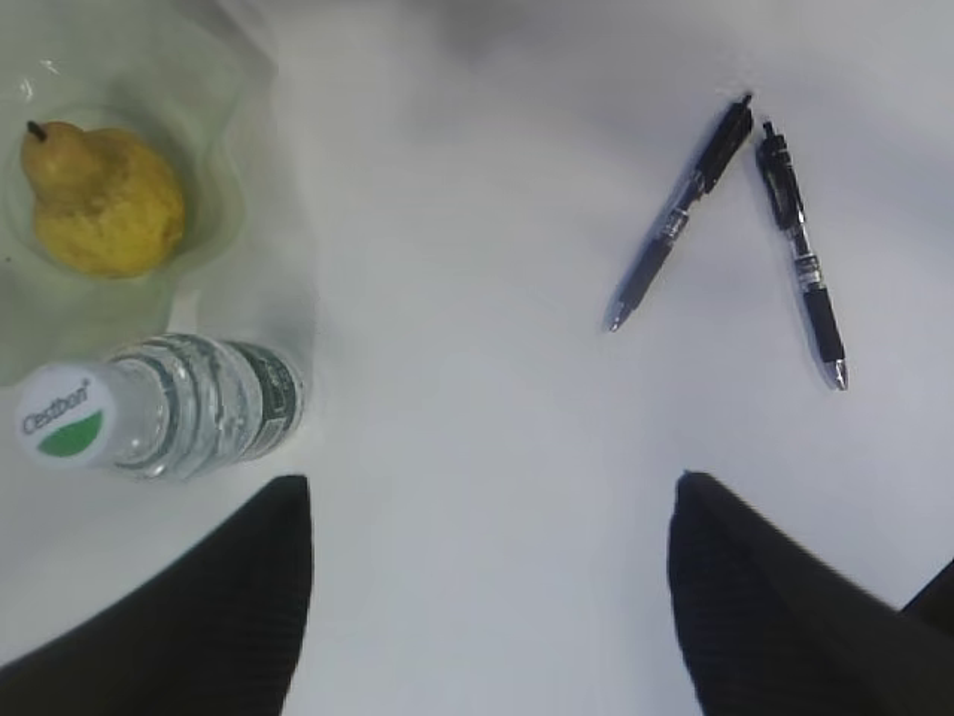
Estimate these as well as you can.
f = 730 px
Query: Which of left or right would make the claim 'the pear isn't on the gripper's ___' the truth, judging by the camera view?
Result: right
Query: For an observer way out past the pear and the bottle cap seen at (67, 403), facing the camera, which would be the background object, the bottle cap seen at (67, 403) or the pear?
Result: the bottle cap
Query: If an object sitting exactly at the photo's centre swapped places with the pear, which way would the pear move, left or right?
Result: right
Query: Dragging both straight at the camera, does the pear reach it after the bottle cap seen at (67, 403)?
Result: yes
